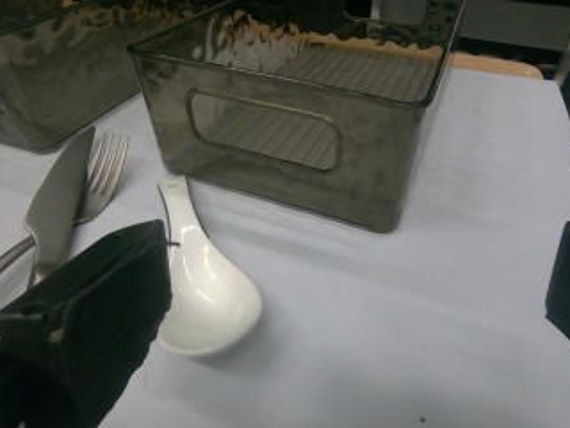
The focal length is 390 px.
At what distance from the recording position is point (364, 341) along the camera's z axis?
0.530 feet

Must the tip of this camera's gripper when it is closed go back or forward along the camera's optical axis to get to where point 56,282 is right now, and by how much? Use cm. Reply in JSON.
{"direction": "back", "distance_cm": 4.7}

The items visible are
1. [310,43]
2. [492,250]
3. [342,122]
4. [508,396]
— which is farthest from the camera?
[310,43]

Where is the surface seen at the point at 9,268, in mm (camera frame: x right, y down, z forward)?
(-134, 27, 201)

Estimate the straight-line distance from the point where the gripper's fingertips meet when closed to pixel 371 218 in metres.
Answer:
0.095

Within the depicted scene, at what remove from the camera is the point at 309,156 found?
0.839 ft

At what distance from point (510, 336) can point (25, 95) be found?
0.296 metres

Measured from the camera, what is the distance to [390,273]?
7.34 inches

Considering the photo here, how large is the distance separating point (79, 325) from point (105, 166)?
21.3 centimetres

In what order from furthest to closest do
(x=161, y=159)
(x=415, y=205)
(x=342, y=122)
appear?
(x=161, y=159)
(x=415, y=205)
(x=342, y=122)

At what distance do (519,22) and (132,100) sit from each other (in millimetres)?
1586

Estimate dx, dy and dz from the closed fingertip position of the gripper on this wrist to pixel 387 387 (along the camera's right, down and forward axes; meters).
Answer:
(0.021, 0.061, 0.035)

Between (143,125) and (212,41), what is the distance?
81 millimetres

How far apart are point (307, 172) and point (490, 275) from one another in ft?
0.346

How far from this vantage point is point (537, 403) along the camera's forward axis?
0.453ft

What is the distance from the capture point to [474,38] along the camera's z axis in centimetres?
148.6

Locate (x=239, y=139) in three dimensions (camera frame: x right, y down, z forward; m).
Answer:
(-0.031, -0.051, 0.273)

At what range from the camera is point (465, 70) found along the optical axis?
358mm

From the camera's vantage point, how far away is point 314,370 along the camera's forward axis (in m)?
0.154

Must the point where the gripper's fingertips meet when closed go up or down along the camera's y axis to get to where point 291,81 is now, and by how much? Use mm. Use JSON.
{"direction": "up", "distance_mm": 65}

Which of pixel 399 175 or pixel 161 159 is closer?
pixel 399 175

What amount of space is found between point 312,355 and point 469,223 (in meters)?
0.119

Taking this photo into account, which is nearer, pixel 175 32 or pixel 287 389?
pixel 287 389

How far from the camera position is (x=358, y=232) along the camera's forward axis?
0.681ft

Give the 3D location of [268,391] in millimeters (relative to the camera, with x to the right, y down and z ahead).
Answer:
(-6, 68, 149)

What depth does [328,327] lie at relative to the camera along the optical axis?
0.168 m

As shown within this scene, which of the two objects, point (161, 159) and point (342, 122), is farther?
point (161, 159)
